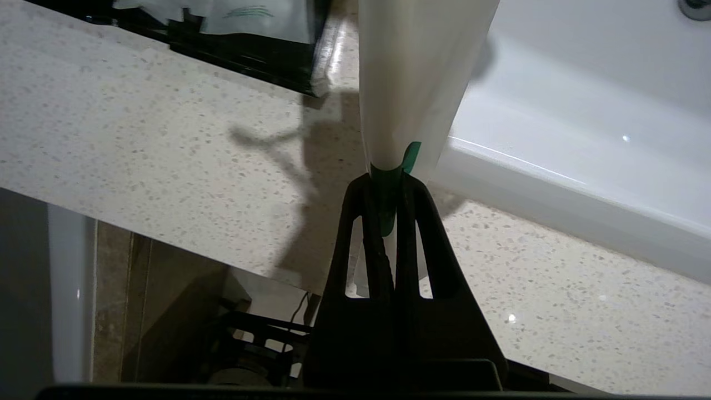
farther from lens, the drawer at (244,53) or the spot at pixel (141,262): the spot at pixel (141,262)
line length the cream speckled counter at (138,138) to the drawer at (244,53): 12.7 cm
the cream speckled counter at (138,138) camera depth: 28.1 cm
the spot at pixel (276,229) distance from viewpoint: 30.1 cm
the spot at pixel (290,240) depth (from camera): 30.4 cm
